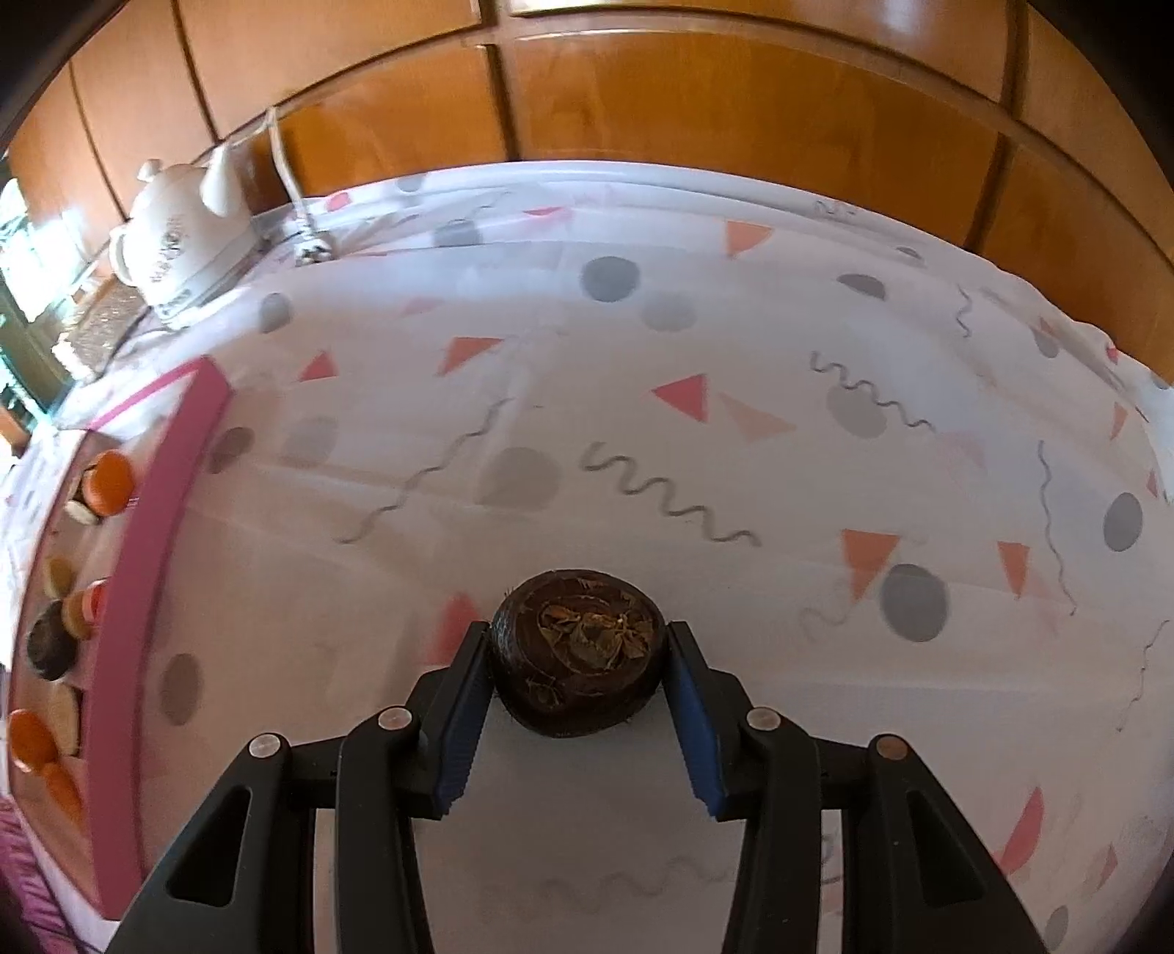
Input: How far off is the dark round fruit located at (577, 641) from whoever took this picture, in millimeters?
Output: The dark round fruit located at (577, 641) sits about 101 mm away.
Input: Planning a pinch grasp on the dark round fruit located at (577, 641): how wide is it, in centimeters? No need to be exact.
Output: It's about 4 cm across.
